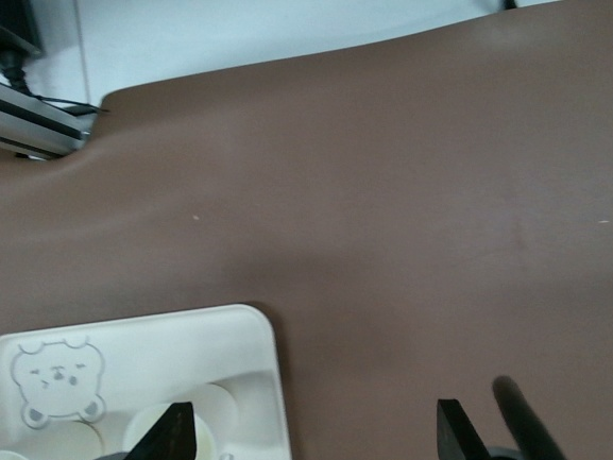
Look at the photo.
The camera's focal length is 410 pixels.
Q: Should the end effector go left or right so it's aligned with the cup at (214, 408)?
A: Left
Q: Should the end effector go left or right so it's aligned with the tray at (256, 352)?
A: Left
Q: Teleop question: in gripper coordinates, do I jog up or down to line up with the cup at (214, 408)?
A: Down
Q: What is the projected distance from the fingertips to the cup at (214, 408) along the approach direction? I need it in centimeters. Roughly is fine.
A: Approx. 22 centimeters
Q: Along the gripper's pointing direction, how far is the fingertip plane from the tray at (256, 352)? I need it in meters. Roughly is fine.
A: Approx. 0.23 meters
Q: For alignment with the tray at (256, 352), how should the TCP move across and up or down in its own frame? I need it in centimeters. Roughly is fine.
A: 7 centimeters to the left and 6 centimeters down
